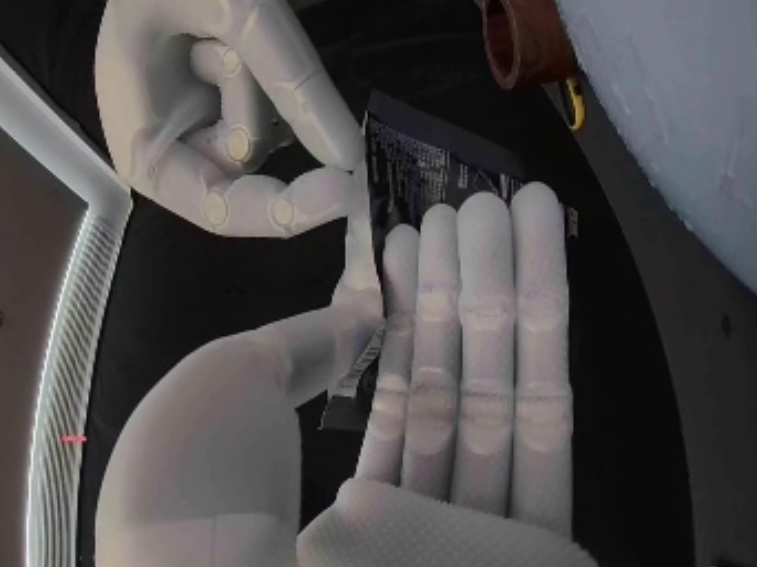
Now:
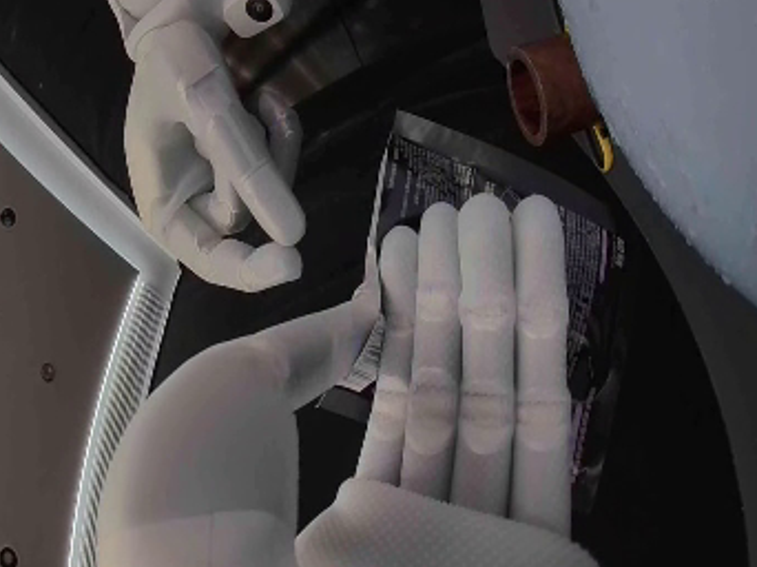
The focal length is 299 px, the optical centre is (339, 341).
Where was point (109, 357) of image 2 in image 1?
[59, 297]
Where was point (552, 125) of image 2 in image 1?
[524, 68]
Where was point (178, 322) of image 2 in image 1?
[129, 257]
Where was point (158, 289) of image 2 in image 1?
[109, 222]
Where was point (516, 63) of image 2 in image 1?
[493, 2]
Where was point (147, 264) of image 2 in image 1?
[97, 196]
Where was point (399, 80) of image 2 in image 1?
[371, 15]
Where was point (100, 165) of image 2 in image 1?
[51, 92]
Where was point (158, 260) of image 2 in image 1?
[109, 191]
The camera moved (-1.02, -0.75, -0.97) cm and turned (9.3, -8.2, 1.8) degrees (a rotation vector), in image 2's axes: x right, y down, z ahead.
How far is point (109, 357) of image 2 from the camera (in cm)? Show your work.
In image 1: (59, 297)
Lens distortion: too large to triangulate
Depth ≈ 113.5 cm
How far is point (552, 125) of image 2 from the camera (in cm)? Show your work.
In image 1: (524, 68)
Lens distortion: too large to triangulate
Depth ≈ 20.7 cm
